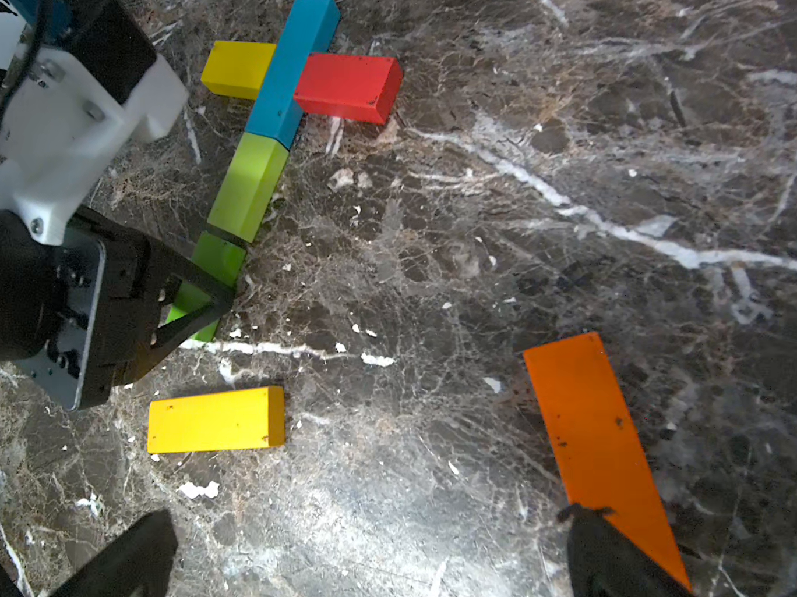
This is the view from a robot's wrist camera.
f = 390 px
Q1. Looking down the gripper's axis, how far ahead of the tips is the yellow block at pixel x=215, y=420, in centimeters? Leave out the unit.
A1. 10.7

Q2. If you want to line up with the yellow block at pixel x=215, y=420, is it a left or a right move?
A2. left

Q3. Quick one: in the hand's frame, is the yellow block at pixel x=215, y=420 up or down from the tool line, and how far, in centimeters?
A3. down by 6.4

